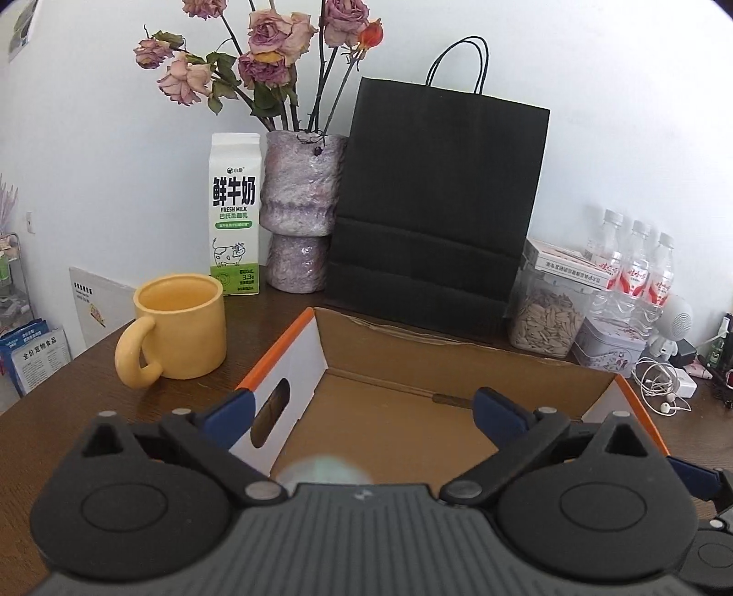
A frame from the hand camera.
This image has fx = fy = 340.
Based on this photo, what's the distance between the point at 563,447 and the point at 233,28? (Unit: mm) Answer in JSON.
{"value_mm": 746}
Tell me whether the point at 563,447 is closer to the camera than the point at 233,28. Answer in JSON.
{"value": true}
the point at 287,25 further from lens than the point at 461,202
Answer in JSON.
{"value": false}
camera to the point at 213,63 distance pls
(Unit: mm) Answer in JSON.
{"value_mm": 353}
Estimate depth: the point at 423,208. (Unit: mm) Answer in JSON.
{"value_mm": 424}
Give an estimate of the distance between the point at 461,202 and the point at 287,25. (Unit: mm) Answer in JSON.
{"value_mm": 304}
